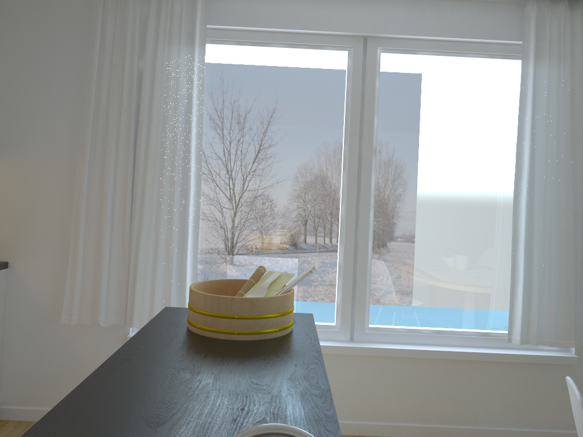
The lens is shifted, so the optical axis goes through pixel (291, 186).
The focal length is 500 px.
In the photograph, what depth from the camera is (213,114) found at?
3.20 m

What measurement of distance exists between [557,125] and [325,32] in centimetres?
151

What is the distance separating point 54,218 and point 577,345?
3.21 meters

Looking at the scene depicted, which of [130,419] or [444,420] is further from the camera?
[444,420]

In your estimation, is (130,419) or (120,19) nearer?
(130,419)

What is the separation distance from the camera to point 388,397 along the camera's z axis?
10.1 feet

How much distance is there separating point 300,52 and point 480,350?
2.16m

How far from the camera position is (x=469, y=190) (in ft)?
10.5

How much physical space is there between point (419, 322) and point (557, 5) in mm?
2133

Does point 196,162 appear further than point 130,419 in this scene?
Yes

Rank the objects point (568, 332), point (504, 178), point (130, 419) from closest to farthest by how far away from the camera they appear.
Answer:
point (130, 419)
point (568, 332)
point (504, 178)

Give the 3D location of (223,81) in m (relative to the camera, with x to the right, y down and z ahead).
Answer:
(-0.43, -0.67, 3.20)

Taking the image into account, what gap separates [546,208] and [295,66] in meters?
1.76

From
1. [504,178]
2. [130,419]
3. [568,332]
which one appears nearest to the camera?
[130,419]

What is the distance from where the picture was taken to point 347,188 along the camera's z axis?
3.16 meters

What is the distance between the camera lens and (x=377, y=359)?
3.08m

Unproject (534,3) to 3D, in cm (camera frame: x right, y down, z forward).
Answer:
(149, -113, 309)

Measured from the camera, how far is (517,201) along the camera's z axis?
309 centimetres

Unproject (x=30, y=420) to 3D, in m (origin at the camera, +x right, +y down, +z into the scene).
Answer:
(-1.57, 1.41, 3.04)

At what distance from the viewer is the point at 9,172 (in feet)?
10.1

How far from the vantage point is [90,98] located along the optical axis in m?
3.02

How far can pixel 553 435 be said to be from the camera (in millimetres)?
3071

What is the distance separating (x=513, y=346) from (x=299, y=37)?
236cm
